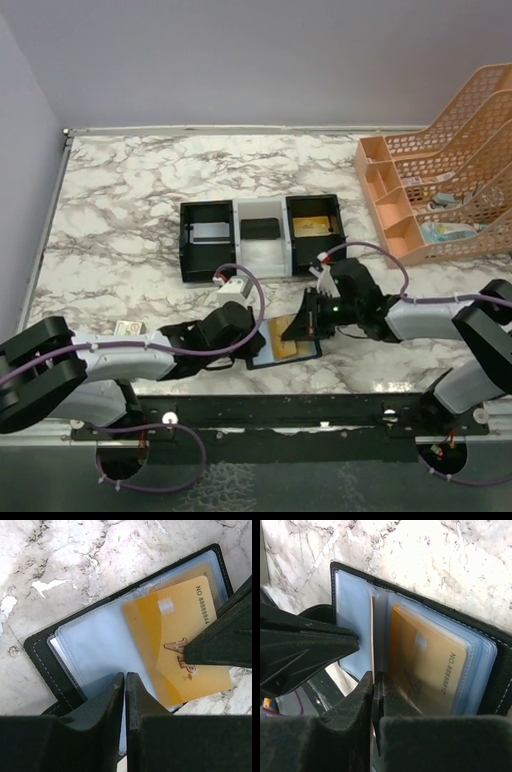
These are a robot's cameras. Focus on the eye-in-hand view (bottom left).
Compute the lateral displacement of the gold credit card at x=174, y=633 from the center of the fingertips.
Right by 32 mm.
How far ahead of the fingertips, along the approach axis, is the gold credit card at x=174, y=633?
22 mm.
